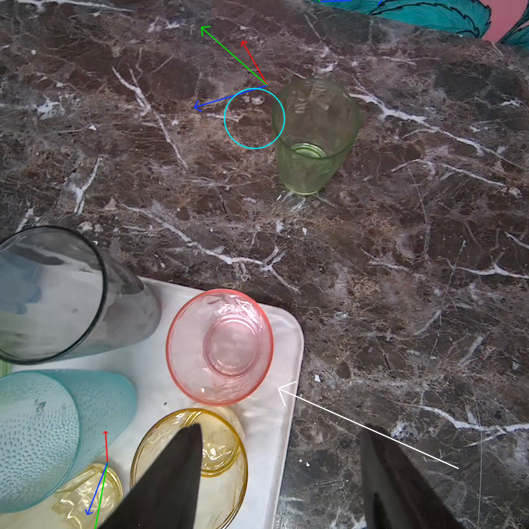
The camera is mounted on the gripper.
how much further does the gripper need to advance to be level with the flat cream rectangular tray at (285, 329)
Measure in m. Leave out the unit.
0.204
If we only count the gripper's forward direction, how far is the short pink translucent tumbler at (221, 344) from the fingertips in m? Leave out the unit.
0.192
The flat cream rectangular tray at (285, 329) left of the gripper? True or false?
False
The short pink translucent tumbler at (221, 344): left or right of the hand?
left
